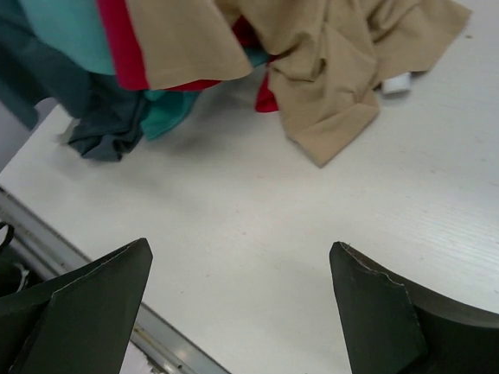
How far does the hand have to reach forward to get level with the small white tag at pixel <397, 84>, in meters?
0.289

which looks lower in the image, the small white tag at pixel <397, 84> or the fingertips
the fingertips

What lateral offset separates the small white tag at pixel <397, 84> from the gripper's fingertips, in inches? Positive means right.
6.9

